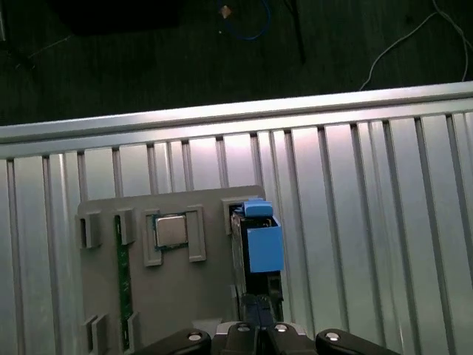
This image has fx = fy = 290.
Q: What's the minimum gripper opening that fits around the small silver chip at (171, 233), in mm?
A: I'd put it at 32 mm.
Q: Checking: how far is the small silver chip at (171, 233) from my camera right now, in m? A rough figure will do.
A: Close to 0.31 m.
